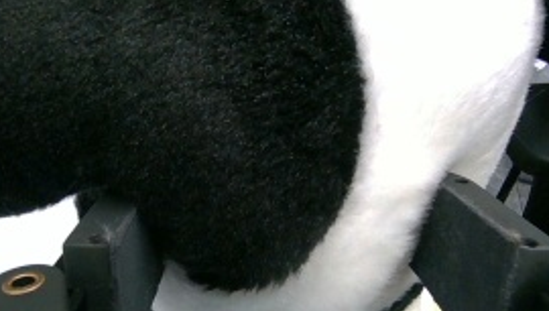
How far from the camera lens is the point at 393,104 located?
9.6 cm

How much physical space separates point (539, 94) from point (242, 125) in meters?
0.367

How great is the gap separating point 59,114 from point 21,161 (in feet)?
0.037

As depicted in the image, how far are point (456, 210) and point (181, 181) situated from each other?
0.051 meters

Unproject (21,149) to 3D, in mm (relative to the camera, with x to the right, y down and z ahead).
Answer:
(-44, -1, 74)

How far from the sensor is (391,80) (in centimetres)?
9.5

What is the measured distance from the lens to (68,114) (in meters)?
0.073

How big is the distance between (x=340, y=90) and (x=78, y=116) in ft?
0.166

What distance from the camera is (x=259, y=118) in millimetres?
89

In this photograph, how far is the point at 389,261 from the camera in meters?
0.093

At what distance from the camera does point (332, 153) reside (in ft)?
0.306

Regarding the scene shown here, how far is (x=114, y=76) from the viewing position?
7.2 cm

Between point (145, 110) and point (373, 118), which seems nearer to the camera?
point (145, 110)

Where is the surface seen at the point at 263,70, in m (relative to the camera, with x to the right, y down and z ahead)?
(-0.002, -0.016, 0.083)

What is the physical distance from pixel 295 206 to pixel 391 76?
0.034 m

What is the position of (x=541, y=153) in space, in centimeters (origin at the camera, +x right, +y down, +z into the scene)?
(19.5, -0.1, 33.2)

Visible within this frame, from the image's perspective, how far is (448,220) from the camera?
8.6cm

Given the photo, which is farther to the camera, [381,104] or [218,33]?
[381,104]

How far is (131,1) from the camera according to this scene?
0.075m

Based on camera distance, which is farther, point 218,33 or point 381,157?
point 381,157
